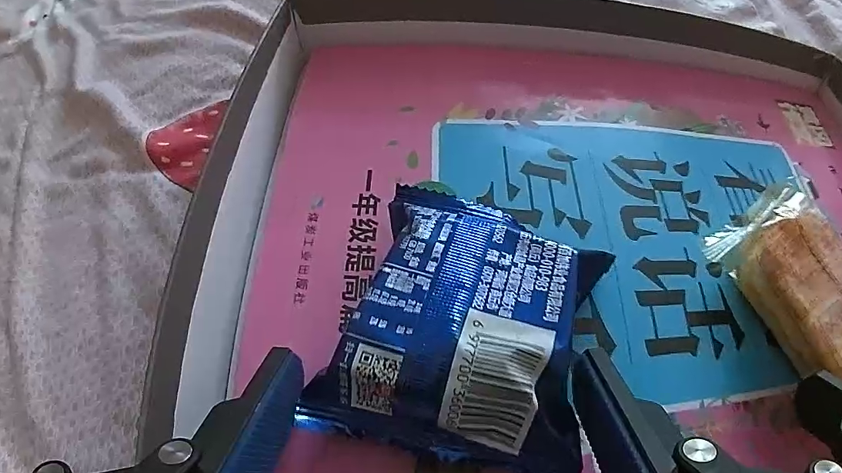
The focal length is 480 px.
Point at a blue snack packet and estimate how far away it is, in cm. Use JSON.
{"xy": [466, 342], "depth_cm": 11.0}
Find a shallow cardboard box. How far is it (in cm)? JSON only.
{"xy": [203, 228], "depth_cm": 12.9}
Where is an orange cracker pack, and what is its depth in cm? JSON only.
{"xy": [818, 300], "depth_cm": 11.6}
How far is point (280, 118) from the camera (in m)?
0.18
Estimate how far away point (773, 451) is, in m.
0.12
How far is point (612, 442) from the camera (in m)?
0.08
